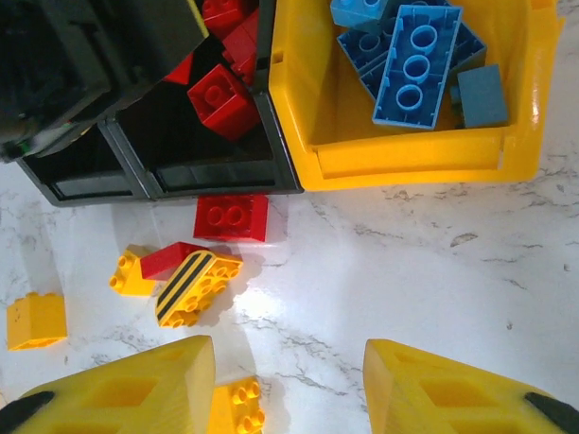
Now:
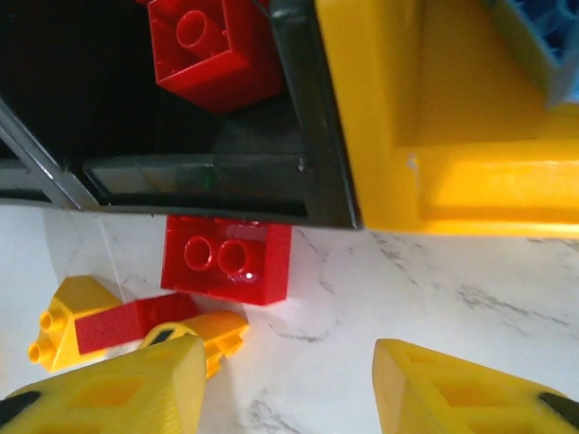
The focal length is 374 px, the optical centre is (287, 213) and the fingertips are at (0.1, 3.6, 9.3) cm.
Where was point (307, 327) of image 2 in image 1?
[276, 258]
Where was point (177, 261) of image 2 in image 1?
[203, 221]
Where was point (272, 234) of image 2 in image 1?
[257, 201]
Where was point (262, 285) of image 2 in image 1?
[251, 230]
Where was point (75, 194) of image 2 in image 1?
[148, 187]
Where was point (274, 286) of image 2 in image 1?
[258, 231]
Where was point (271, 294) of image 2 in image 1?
[255, 235]
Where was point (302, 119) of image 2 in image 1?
[268, 135]
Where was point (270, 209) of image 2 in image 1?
[256, 184]
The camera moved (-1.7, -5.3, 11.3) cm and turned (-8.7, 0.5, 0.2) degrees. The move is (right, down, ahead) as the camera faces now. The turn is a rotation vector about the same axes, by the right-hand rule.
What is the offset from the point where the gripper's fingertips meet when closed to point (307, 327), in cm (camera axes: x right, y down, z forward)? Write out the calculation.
Same point in image 1: (276, 258)
Lens distortion: small
Without the rotation = (276, 258) rotated by (8.7, -0.5, -0.2) degrees = (273, 201)
Disparity in y = 201 - 327 = -126 px
Pixels from centre = 201 - 213 = -12 px
Depth = (focal length * move down - pixels from centre * move ahead) / disparity = (374 * (-5.3) - (-12) * 11.3) / (-126) = (-1982.2 - (-135.6)) / (-126) = -1846.6 / (-126) = 14.7 cm
Right of the camera = (x - centre x) * depth / focal length = (307 - 287) * 14.7 / 374 = 0.8 cm
Down from the camera = (y - centre y) * depth / focal length = (327 - 213) * 14.7 / 374 = 4.5 cm
Offset = (right, down, depth) - fingertips = (0.8, 4.5, 14.7) - (0.1, 3.6, 9.3) = (0.7, 0.9, 5.4) cm
Would the fingertips close on that exact spot? no
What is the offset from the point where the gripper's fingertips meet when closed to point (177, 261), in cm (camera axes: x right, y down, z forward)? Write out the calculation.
Same point in image 1: (203, 221)
Lens distortion: small
Without the rotation = (203, 221) rotated by (8.7, -0.5, -0.2) degrees = (199, 164)
Disparity in y = 164 - 261 = -97 px
Pixels from centre = 164 - 213 = -49 px
Depth = (focal length * move down - pixels from centre * move ahead) / disparity = (374 * (-5.3) - (-49) * 11.3) / (-97) = (-1982.2 - (-553.7)) / (-97) = -1428.5 / (-97) = 14.7 cm
Right of the camera = (x - centre x) * depth / focal length = (177 - 287) * 14.7 / 374 = -4.3 cm
Down from the camera = (y - centre y) * depth / focal length = (261 - 213) * 14.7 / 374 = 1.9 cm
Offset = (right, down, depth) - fingertips = (-4.3, 1.9, 14.7) - (0.1, 3.6, 9.3) = (-4.4, -1.7, 5.4) cm
Would the fingertips close on that exact spot? no
